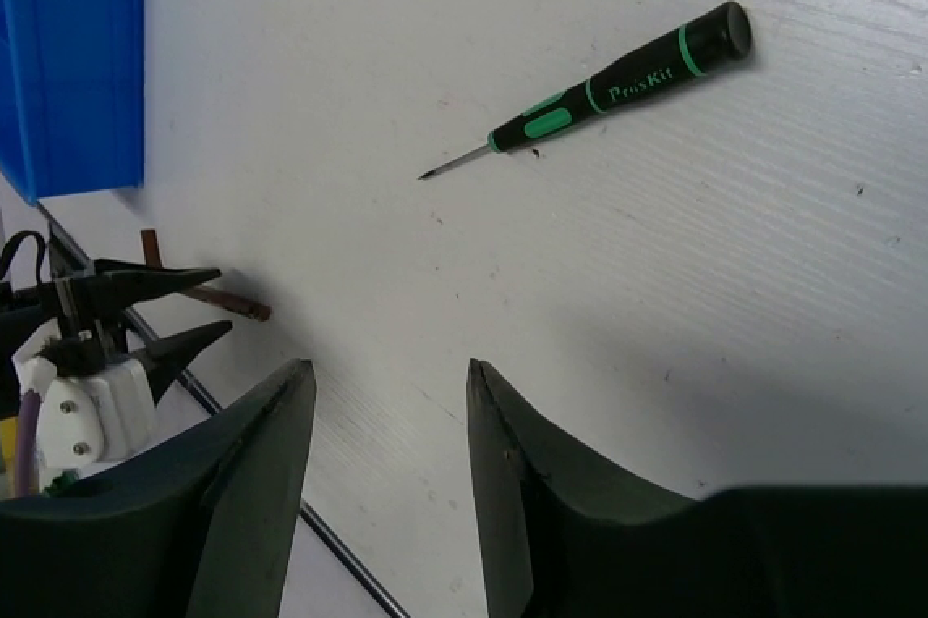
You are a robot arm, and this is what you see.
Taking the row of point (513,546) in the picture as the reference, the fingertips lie above it.
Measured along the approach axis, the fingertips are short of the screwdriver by 90 mm.
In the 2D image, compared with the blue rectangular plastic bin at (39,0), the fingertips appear lower.
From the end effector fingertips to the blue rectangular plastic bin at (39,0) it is 398 mm.
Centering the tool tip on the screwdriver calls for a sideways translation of 90 mm right.
